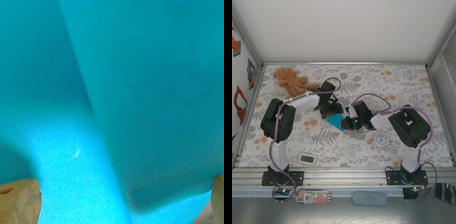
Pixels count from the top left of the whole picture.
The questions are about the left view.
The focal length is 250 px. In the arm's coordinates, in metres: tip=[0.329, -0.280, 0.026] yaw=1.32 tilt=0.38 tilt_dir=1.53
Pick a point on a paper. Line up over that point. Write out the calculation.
Paper: pixel (173, 71)
Where the gripper would land: (111, 165)
Offset right in the picture: about 0.027 m
Offset up in the picture: about 0.038 m
Picture right, in the arm's axes = (cos(yaw), sin(yaw)) = (cos(1.32), sin(1.32)) = (0.248, 0.969)
Picture up, in the arm's axes = (-sin(yaw), cos(yaw)) = (-0.969, 0.248)
Move = offset right * picture right + offset up * picture up = 0.027 * (0.248, 0.969) + 0.038 * (-0.969, 0.248) = (-0.030, 0.036) m
New position = tip + move = (0.329, -0.280) + (-0.030, 0.036) = (0.299, -0.244) m
Distance to move = sqrt((-0.030)^2 + 0.036^2) = 0.047 m
Lined up to begin with (within 0.02 m)? 0.047 >= 0.02, so no
